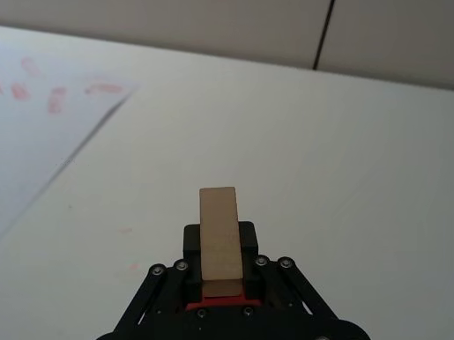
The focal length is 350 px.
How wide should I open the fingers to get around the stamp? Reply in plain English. The true width of the stamp is 0.017 meters.
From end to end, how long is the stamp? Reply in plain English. Judging from the image, the stamp is about 0.048 meters long.
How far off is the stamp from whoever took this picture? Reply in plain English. The z-distance from the camera to the stamp is 0.156 meters.
